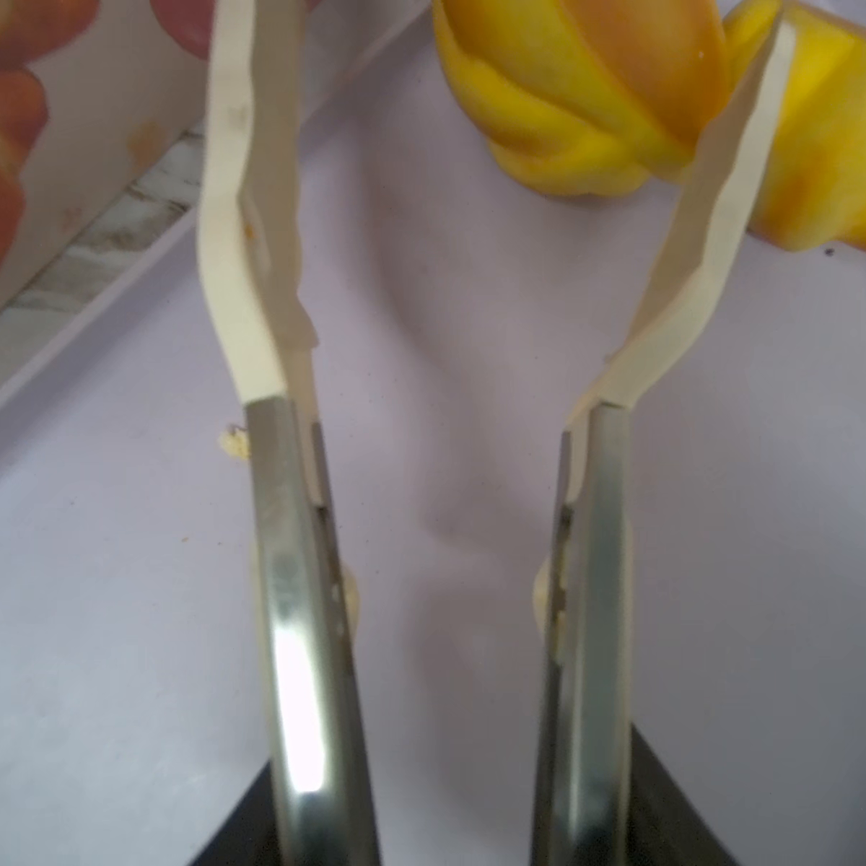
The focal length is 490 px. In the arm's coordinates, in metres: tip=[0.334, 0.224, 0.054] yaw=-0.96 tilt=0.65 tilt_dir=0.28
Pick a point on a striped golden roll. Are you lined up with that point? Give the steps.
Striped golden roll: pixel (574, 98)
Spot straight below the gripper: (425, 653)
Error right in the image ~ 0.022 m
Error up in the image ~ 0.115 m
Image right, in the arm's axes = (cos(yaw), sin(yaw)) = (cos(-0.96), sin(-0.96)) = (0.574, -0.819)
Image up, in the arm's axes = (-sin(yaw), cos(yaw)) = (0.819, 0.574)
Move = error right * image right + error up * image up = 0.022 * (0.574, -0.819) + 0.115 * (0.819, 0.574) = (0.107, 0.048) m
New position = tip + move = (0.334, 0.224) + (0.107, 0.048) = (0.441, 0.272) m
Length of the move = sqrt(0.107**2 + 0.048**2) = 0.117 m
Lined up (within 0.02 m)? 0.117 >= 0.02, so no
